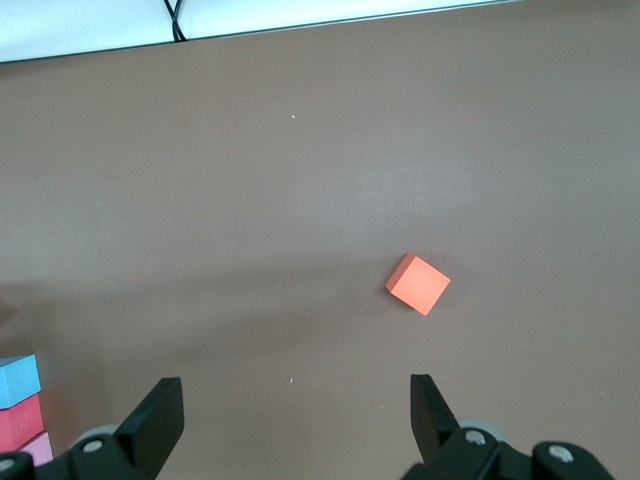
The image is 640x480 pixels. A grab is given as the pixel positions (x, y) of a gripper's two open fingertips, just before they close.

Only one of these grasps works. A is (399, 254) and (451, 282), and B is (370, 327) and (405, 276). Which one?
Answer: A

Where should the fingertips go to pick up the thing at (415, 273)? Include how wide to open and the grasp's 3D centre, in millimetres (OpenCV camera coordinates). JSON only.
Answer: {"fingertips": [[384, 273], [439, 303]], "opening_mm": 90, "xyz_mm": [130, 67, 560]}

